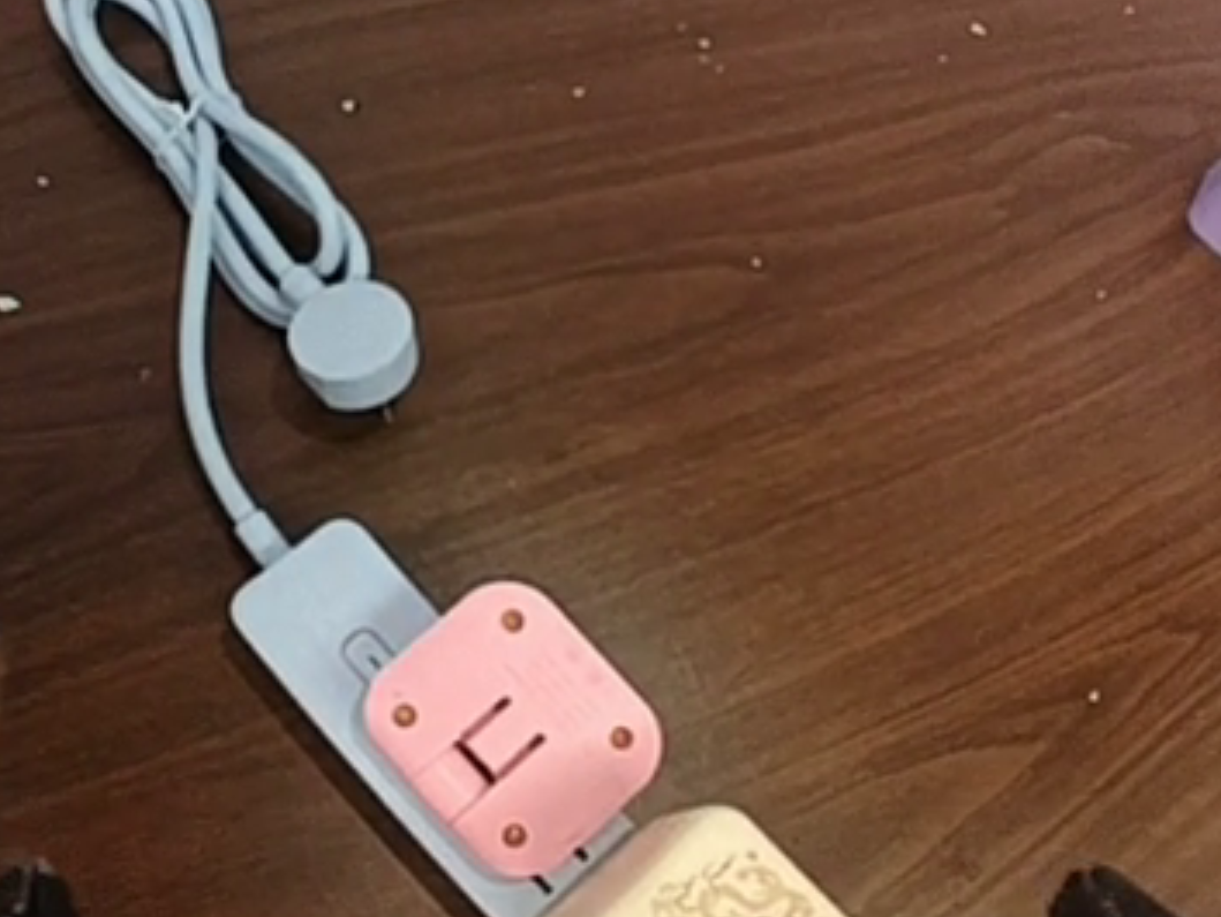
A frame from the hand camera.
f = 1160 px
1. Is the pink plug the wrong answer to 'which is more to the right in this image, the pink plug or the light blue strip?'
no
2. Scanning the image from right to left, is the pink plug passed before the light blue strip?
yes
